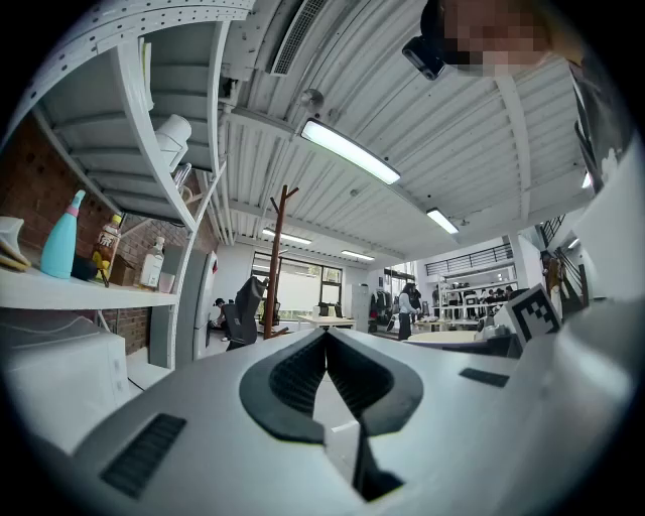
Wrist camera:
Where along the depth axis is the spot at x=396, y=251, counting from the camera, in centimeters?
466.3 centimeters

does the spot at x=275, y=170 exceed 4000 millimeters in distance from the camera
no

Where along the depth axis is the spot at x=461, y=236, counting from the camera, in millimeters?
3230 millimeters

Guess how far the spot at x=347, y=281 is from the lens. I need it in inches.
195.3 inches

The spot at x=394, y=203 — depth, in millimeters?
2571 millimeters

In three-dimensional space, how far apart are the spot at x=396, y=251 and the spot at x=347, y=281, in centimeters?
190.0 centimeters

